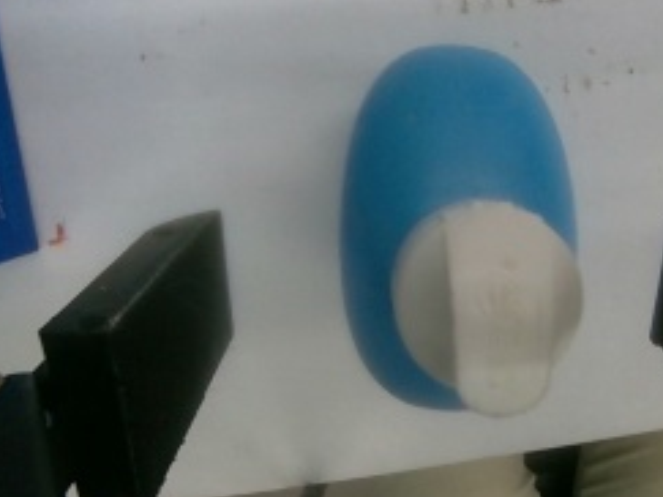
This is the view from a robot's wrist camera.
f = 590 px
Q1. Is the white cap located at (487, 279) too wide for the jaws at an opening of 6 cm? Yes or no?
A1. no

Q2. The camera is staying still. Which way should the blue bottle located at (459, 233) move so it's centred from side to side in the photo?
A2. left

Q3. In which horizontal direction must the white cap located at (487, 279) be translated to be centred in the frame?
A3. left

